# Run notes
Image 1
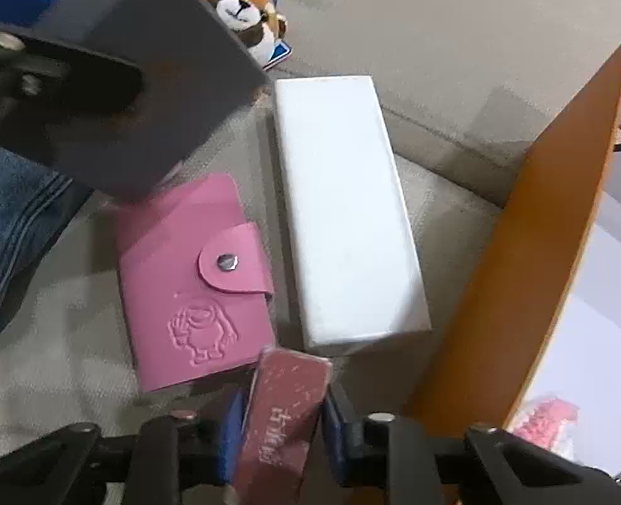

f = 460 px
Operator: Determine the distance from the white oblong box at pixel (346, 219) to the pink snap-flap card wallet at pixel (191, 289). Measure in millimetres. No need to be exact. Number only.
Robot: 84
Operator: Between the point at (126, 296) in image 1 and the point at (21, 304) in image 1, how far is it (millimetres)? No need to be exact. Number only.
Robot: 86
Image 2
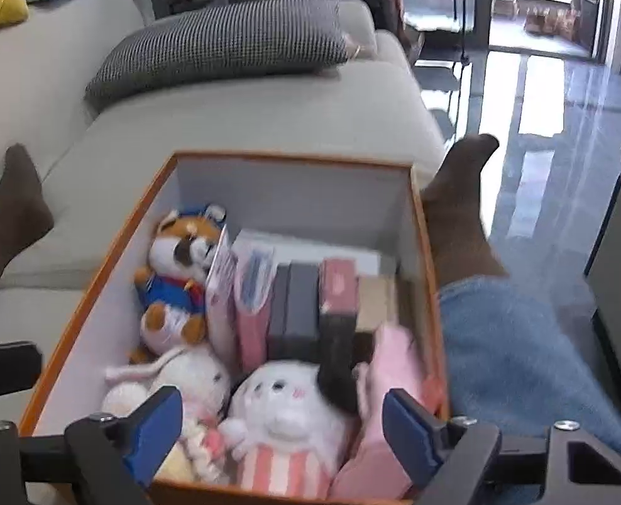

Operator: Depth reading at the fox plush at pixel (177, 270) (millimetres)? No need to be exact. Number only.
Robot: 329
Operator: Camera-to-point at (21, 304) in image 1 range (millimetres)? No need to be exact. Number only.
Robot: 251
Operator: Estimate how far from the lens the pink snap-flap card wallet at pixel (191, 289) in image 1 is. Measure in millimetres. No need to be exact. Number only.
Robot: 229
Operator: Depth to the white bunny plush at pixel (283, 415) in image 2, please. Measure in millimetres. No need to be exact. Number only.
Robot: 247
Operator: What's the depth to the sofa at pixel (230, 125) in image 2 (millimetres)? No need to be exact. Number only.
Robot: 685
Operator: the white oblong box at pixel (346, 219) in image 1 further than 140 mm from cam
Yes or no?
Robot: yes
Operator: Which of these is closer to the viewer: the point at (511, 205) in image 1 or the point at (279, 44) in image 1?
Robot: point at (511, 205) in image 1
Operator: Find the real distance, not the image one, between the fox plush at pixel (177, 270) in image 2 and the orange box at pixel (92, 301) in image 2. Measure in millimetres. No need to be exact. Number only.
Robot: 74
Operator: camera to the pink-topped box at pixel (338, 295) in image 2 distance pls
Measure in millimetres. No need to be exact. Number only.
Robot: 299
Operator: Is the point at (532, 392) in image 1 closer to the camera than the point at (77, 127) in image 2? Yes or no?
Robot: yes
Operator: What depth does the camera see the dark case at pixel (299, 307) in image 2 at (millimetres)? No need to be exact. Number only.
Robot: 301
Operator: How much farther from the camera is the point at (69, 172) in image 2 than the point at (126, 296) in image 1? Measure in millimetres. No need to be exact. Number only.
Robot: 406
